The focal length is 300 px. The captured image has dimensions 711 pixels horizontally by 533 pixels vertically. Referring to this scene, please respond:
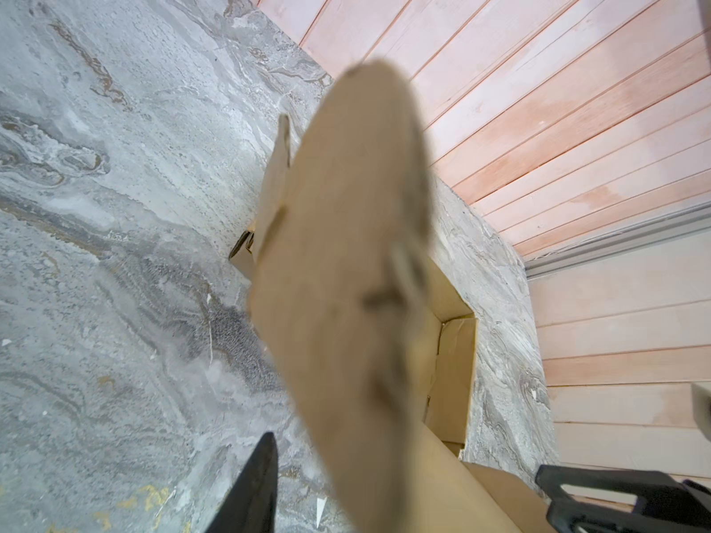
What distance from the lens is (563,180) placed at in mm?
594

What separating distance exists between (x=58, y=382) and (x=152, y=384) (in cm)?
4.8

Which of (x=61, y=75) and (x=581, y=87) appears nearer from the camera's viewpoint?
(x=61, y=75)

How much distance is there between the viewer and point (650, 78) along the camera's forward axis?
0.45 metres

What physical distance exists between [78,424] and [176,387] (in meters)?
0.05

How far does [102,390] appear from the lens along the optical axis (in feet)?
0.54

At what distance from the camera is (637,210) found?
2.125 feet

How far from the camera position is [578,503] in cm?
20.0

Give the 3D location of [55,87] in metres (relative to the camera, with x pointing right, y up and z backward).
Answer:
(-0.213, 0.119, -0.194)

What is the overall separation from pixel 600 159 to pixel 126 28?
26.79 inches

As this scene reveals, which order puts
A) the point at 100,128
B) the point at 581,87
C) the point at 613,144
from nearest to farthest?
the point at 100,128
the point at 581,87
the point at 613,144

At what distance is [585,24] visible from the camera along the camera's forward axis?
40.1 cm

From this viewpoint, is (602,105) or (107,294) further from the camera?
(602,105)

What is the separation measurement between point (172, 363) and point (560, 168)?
65.4 centimetres

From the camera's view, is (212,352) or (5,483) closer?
(5,483)

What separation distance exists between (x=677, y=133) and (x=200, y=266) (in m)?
0.70

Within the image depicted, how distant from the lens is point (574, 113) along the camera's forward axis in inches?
19.33

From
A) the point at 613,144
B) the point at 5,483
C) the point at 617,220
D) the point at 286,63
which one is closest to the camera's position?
the point at 5,483

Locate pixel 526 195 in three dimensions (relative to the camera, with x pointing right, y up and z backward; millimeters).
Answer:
(329, 129, -626)

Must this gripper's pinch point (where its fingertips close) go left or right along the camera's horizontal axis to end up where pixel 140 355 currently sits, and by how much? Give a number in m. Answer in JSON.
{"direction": "left", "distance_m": 0.132}

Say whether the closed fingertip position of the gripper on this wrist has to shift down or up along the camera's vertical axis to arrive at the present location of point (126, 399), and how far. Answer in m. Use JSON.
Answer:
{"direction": "down", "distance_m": 0.025}

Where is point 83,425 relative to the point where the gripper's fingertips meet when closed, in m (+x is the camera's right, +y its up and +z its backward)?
(-0.146, -0.032, -0.063)

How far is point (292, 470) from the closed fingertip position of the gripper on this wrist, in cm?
17.6

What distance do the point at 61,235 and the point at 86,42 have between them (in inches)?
6.02

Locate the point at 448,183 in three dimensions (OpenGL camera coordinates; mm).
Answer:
(175, 149, -603)

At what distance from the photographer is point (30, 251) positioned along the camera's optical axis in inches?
6.30

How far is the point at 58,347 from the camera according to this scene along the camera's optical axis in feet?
0.51
